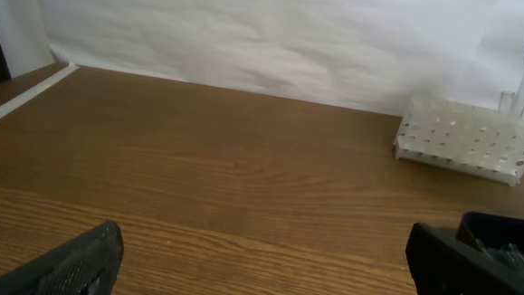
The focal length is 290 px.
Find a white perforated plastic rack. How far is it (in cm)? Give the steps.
Position in the image: (461, 137)
Opposite edges: (463, 171), (478, 107)
Apparent size = √((478 − 463)² + (171 − 107)²) = 66 px
True size ≈ 10.0 cm
Depth = focal length × true size ÷ apparent size = 290 × 10.0 ÷ 66 = 43.9 cm
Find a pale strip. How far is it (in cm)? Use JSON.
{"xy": [4, 109], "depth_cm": 47.0}
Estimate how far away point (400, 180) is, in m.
0.421
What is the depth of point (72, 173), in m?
0.362
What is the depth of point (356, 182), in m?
0.408
